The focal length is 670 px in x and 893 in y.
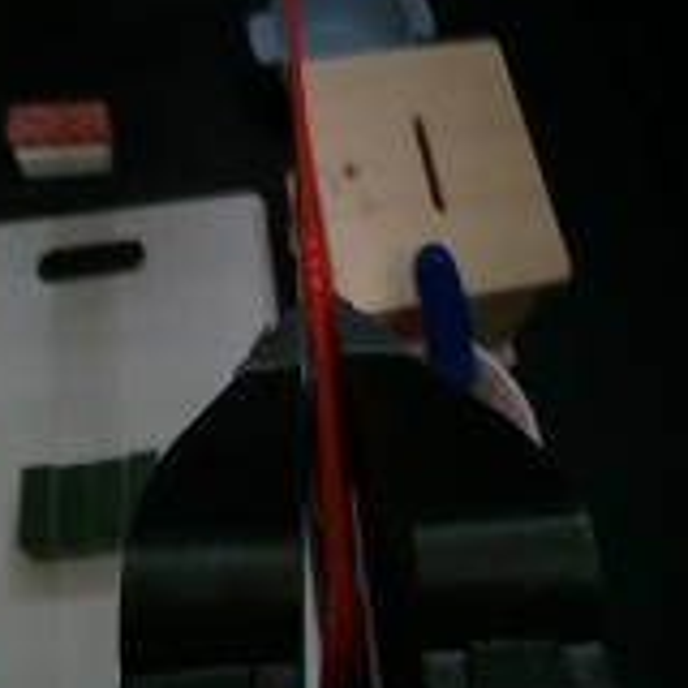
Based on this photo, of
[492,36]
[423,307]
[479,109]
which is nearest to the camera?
[423,307]

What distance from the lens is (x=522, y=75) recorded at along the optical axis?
59.7 cm

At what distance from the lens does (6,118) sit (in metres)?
0.50

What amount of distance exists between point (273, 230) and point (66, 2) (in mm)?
240

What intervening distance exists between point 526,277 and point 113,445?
0.28 meters

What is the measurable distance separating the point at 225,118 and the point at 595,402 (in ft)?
1.08

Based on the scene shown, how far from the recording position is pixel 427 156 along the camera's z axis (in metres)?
0.42

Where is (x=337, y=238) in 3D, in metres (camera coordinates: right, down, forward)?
(-0.004, -0.046, 0.391)

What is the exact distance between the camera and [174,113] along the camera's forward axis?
0.53m

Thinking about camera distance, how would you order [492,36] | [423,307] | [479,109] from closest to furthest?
[423,307], [479,109], [492,36]

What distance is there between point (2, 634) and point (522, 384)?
0.37m

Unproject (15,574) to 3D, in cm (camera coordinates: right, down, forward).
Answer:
(-20.5, 10.8, 41.3)

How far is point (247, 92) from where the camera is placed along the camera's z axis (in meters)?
0.55

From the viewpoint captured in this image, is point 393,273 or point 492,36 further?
point 492,36

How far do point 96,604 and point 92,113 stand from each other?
10.04 inches

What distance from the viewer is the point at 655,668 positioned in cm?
46.9

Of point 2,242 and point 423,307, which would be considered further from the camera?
point 2,242

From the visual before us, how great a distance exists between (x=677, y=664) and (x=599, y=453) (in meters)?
0.11

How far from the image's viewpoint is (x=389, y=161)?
412 millimetres

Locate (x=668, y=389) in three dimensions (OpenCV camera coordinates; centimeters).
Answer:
(24.4, 2.5, 53.1)

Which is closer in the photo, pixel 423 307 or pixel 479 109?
pixel 423 307

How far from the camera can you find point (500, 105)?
1.437ft

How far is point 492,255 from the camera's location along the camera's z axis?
1.330ft
